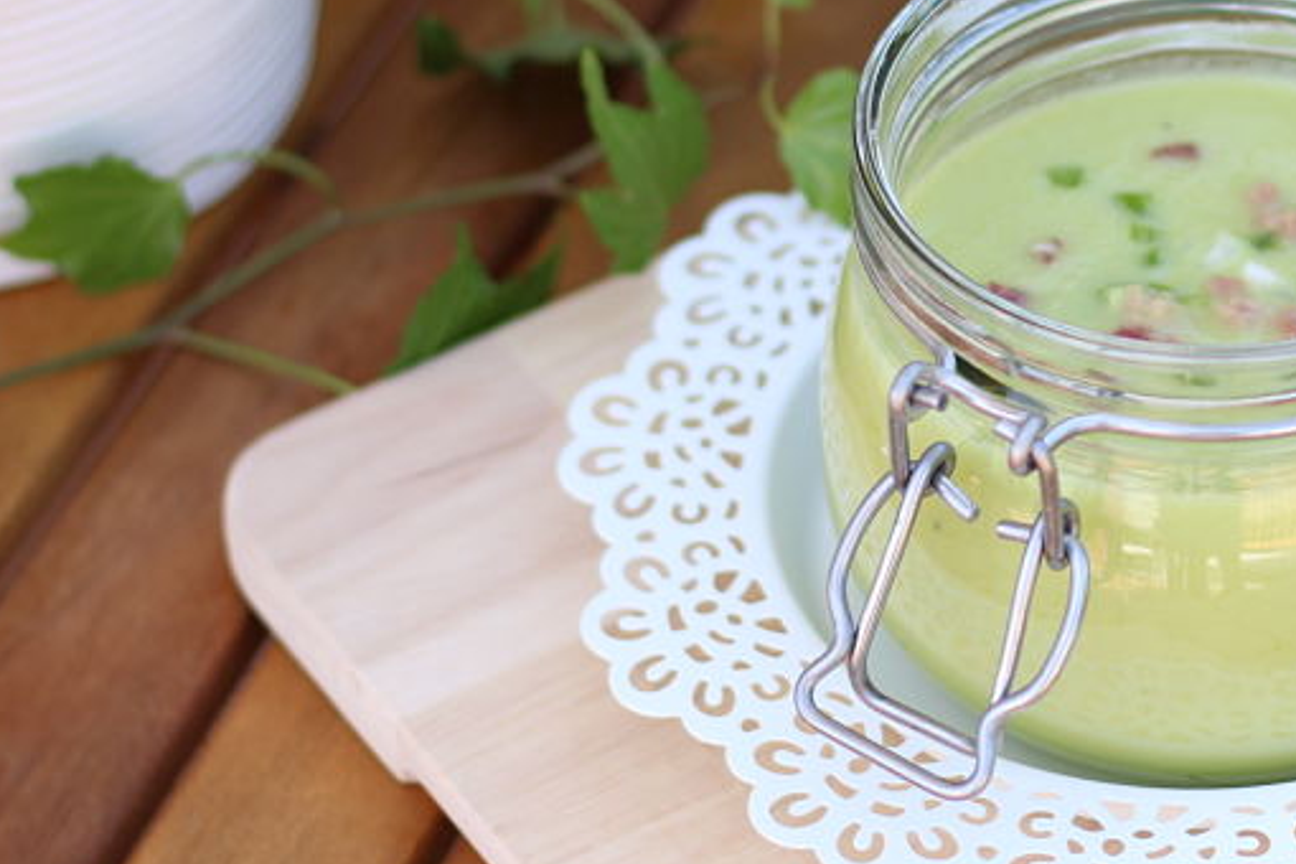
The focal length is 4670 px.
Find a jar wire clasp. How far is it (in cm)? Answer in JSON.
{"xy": [1030, 570], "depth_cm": 59.1}
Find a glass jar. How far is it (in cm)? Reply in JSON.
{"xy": [1200, 456], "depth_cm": 59.9}
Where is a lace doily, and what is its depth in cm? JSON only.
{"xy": [1195, 850], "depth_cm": 61.6}
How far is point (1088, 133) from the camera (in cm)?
65.6
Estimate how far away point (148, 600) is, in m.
0.690
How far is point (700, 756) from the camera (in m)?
0.639
